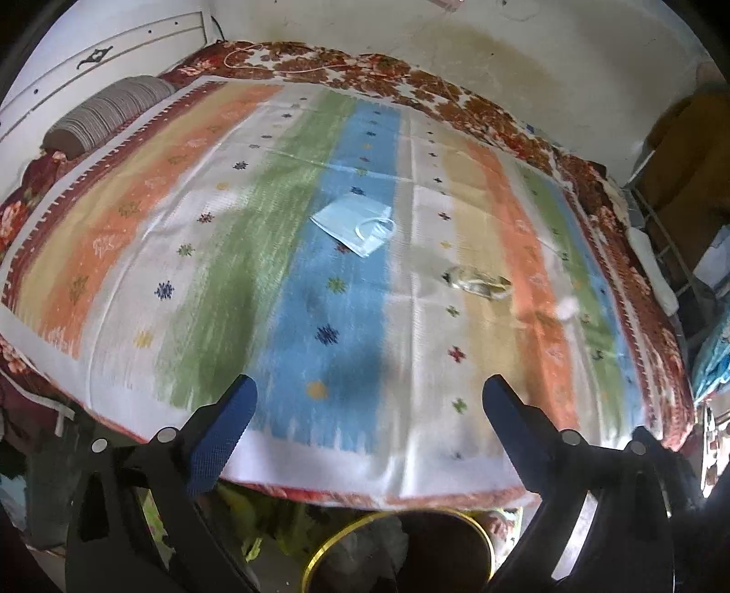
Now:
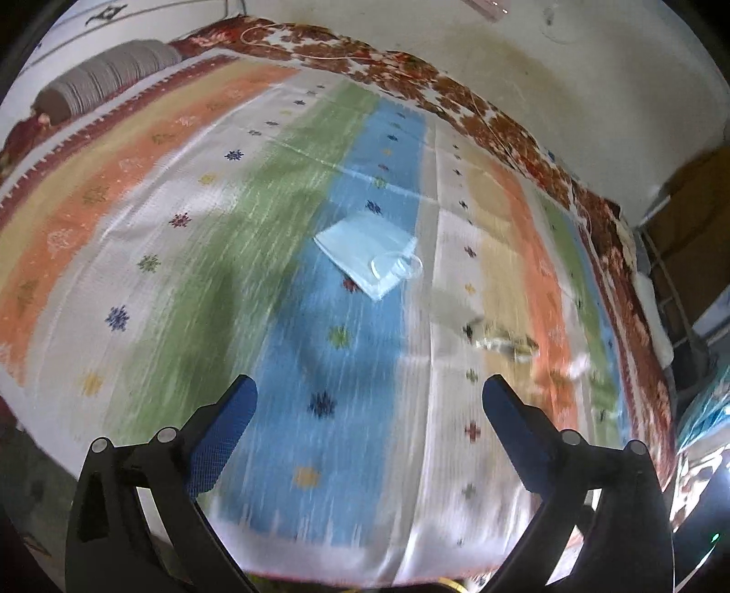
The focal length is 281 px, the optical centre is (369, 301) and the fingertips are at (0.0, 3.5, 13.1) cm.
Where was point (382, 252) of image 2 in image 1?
[363, 220]
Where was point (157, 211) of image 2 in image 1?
[185, 214]
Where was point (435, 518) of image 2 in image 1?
[430, 428]
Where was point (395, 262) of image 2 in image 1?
[374, 226]
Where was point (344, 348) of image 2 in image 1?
[341, 293]
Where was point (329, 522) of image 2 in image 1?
[337, 428]
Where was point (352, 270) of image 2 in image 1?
[343, 237]
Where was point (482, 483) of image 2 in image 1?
[471, 400]
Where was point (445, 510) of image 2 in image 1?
[438, 421]
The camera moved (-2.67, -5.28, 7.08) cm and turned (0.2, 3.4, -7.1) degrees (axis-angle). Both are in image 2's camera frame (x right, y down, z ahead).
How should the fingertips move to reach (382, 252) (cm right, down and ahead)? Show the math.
In image 1: (363, 220)
Lens distortion: too large to triangulate
Depth by eye ≈ 26.8 cm
Right of the camera = (x - centre x) * depth / focal length = (382 - 369) * 26.8 / 281 = 1.2 cm
Down from the camera = (y - centre y) * depth / focal length = (252 - 301) * 26.8 / 281 = -4.7 cm
Offset = (right, down, depth) - fingertips = (1.2, -4.7, 26.8) - (0.0, 3.5, 13.1) = (1.2, -8.2, 13.7) cm
Would the fingertips close on that exact spot? no
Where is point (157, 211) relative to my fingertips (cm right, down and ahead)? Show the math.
In image 1: (185, 214)
Lens distortion: too large to triangulate
Depth by eye ≈ 21.5 cm
Right of the camera ≈ -21.7 cm
Down from the camera ≈ -9.2 cm
Offset = (right, down, depth) - fingertips = (-21.7, -9.2, 21.5) - (0.0, 3.5, 13.1) = (-21.7, -12.7, 8.4) cm
Would the fingertips close on that exact spot? no
